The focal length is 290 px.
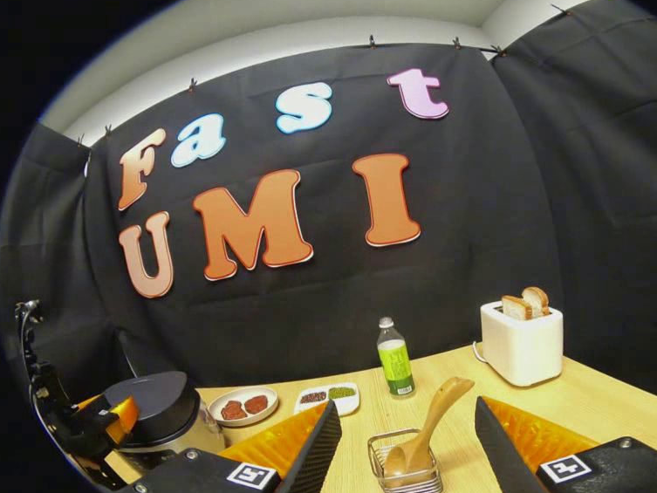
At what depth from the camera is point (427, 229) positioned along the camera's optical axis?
77.3 cm

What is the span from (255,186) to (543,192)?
3.108 ft

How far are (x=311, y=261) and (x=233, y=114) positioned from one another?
670 millimetres

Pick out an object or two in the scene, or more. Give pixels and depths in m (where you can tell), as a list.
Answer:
- cooker (160, 399)
- plate (243, 406): 0.595 m
- wire chopstick holder (409, 481)
- small white dish (321, 397)
- green bottle (394, 359): 0.504 m
- white toaster (522, 342): 0.362 m

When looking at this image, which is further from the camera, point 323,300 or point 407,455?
point 323,300

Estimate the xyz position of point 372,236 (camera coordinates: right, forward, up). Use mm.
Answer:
(123, 787, 31)

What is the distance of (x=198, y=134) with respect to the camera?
0.87m

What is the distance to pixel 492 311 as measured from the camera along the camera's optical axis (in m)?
0.49

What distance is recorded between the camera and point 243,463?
0.07m

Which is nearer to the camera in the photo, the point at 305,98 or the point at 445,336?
the point at 445,336

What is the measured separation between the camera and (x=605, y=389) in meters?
0.23

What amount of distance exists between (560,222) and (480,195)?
0.30m

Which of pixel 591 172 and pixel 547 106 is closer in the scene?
pixel 591 172

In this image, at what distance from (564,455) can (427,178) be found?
0.83 meters

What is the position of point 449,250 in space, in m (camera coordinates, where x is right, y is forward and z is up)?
(0.354, 0.762, -0.010)

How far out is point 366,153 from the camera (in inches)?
31.49

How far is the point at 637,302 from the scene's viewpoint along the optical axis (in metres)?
0.38

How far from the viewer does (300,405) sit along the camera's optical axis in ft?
1.84
